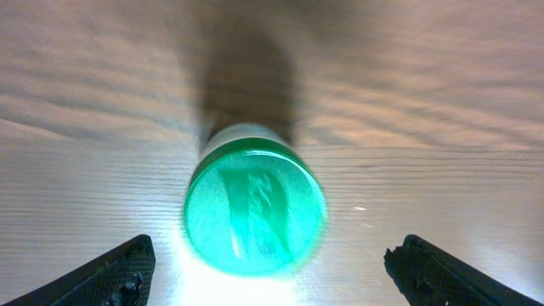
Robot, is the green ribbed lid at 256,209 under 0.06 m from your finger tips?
yes
